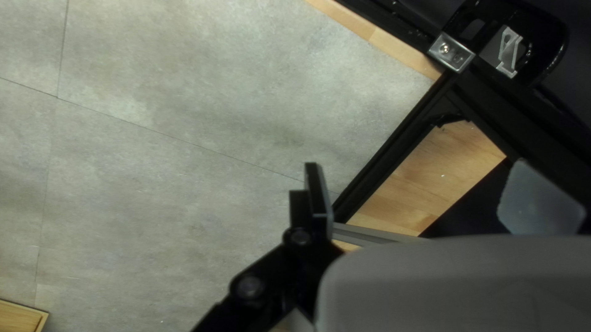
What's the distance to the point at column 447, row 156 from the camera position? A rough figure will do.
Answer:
That's 0.38 m.
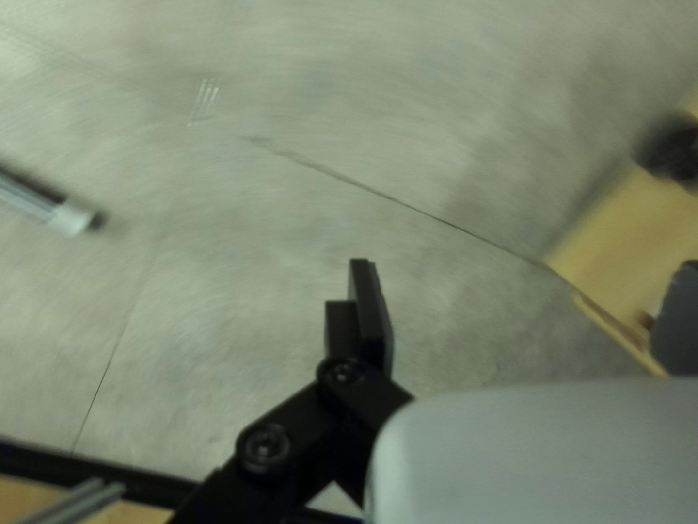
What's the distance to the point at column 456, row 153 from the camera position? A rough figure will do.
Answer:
That's 0.37 m.
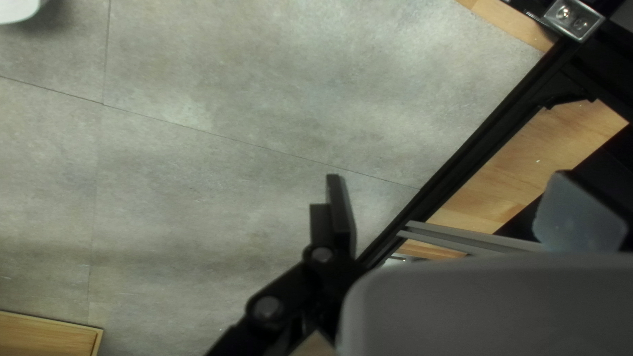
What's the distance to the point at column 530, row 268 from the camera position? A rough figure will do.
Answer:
That's 0.08 m.
